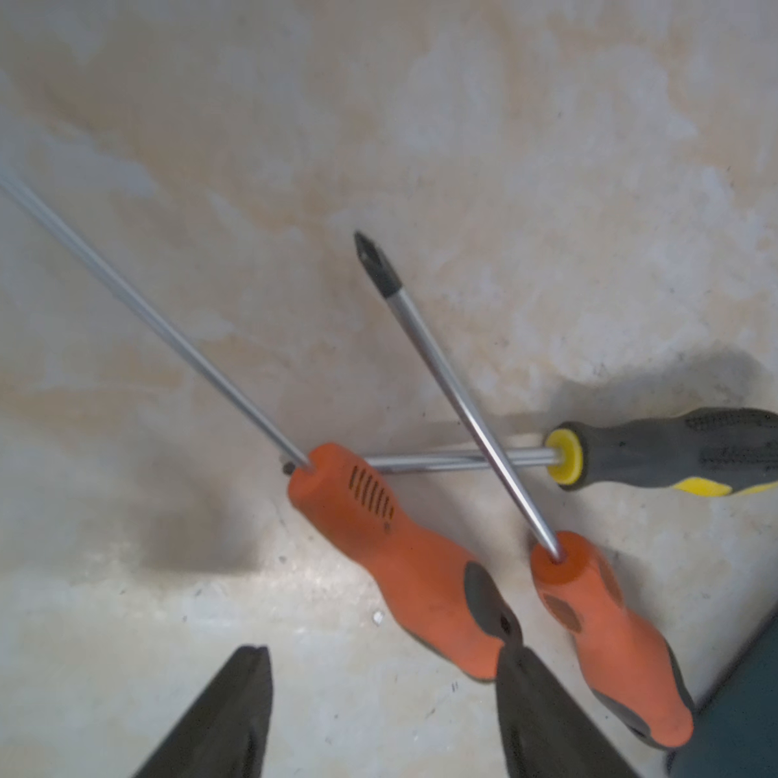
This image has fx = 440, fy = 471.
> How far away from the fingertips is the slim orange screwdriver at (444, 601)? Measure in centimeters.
The gap is 2.1 cm.
